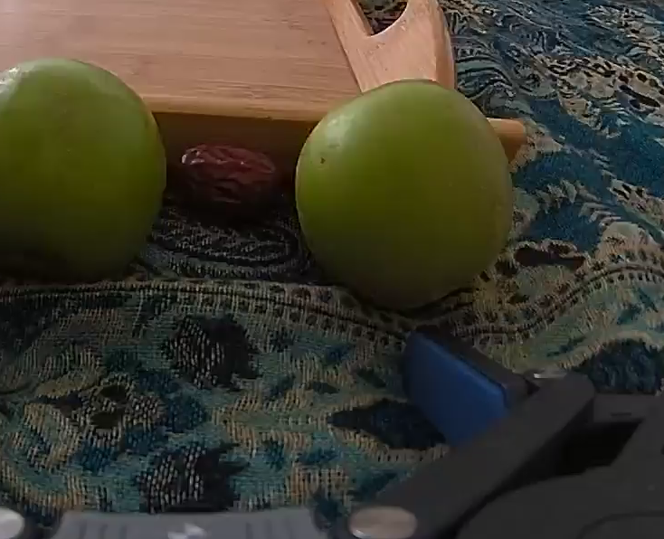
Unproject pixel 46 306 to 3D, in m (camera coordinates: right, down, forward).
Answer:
(-0.063, 0.009, 0.142)

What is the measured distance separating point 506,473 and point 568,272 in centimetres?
12.2

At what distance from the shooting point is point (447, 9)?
0.35m

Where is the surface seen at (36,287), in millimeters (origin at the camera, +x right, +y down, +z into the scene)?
(-67, 5, 144)

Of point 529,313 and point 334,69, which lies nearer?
point 529,313

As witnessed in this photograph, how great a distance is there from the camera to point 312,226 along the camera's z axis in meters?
0.16

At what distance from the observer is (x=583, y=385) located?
8.9 cm

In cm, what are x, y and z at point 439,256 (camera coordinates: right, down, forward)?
(2.5, -0.3, 15.4)

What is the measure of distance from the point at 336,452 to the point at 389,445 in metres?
0.01

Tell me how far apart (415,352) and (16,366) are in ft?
0.28

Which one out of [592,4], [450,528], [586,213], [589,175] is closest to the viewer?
[450,528]

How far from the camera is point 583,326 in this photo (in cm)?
16.0

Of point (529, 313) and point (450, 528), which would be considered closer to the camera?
point (450, 528)

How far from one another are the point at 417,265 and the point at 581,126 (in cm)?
15.1

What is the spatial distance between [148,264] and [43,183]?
3.4 centimetres

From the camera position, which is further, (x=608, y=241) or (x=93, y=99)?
(x=608, y=241)

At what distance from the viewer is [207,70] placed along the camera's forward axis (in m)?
0.25

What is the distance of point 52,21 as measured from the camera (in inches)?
10.40

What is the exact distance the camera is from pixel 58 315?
0.464 ft

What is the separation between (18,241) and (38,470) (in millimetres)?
53

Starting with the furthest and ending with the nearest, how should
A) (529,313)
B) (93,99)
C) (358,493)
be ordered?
(529,313) → (93,99) → (358,493)

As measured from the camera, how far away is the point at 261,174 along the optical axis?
182mm

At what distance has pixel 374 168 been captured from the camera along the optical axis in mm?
152
